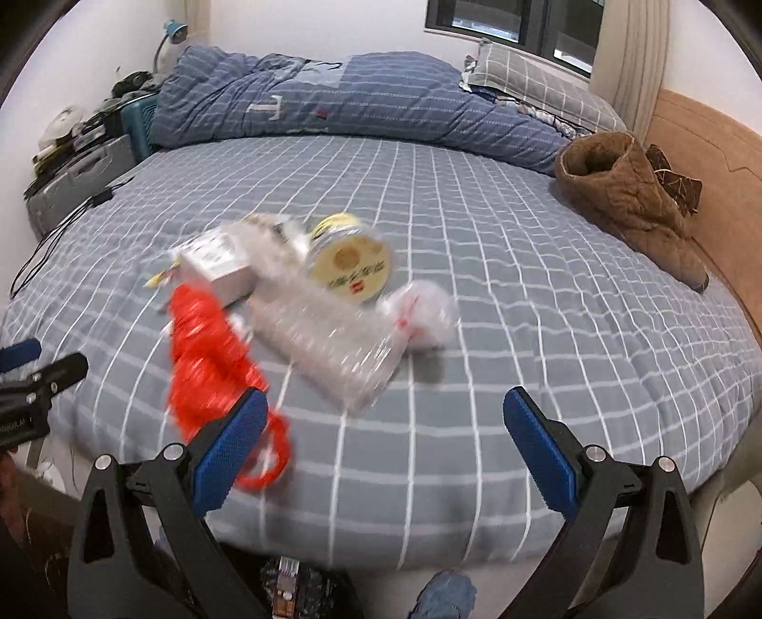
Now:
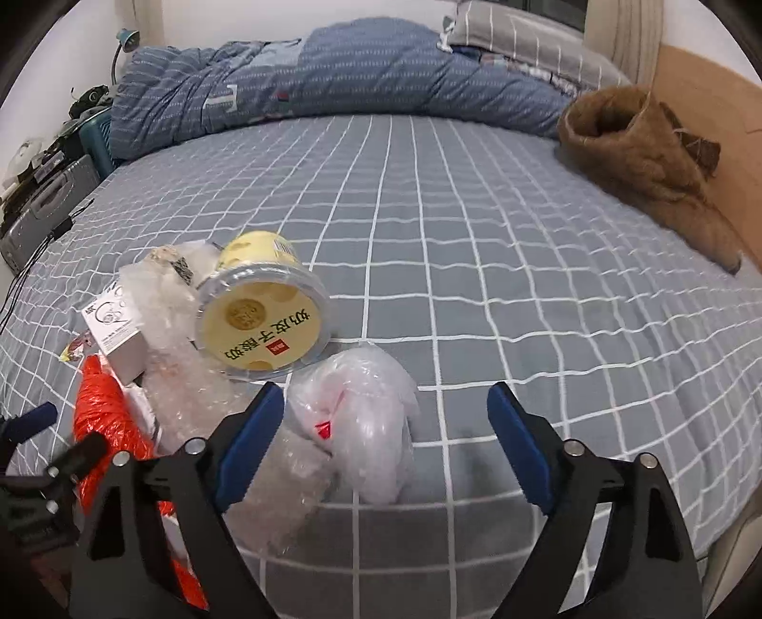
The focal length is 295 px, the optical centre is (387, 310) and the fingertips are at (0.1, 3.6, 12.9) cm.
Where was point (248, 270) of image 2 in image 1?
[357, 229]
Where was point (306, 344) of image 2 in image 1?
[375, 289]
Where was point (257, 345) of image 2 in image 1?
[346, 282]
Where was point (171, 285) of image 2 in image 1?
[271, 240]
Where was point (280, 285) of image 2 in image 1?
[375, 241]
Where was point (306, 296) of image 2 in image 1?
[387, 252]
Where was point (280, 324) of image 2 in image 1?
[366, 269]
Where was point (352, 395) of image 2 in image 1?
[422, 302]
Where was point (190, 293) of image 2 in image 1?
[285, 248]
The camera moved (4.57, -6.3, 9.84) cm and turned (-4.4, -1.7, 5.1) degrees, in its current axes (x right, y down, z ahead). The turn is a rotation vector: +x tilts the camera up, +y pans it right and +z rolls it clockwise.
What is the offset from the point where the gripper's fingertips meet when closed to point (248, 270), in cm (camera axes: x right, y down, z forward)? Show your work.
Same point in image 1: (357, 229)
Lens distortion: too large to triangulate
Depth by eye ≈ 13.7 cm
Right of the camera ≈ -7.1 cm
Down from the camera ≈ -2.0 cm
Offset = (right, down, depth) - fingertips = (-7.1, -2.0, 13.7) - (0.1, 3.6, 12.9) = (-7.2, -5.6, 0.8) cm
Between the fingers? no
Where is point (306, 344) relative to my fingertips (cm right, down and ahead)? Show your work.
Same point in image 1: (375, 289)
Lens distortion: small
Corrected for the turn = (375, 289) rotated by (4.4, 1.7, -5.1) degrees = (381, 267)
Disparity in y = 267 - 344 = -77 px
Pixels from centre = 267 - 310 = -43 px
Depth = (focal length × move down - pixels from centre × move ahead) / disparity = (295 × (-6.3) - (-43) × 9.84) / (-77) = (-1858.5 - (-423.12)) / (-77) = -1435.38 / (-77) = 18.6 cm
Right of the camera ≈ -5.3 cm
Down from the camera ≈ 2.2 cm
Offset = (right, down, depth) - fingertips = (-5.3, 2.2, 18.6) - (0.1, 3.6, 12.9) = (-5.4, -1.4, 5.7) cm
Between the fingers? no
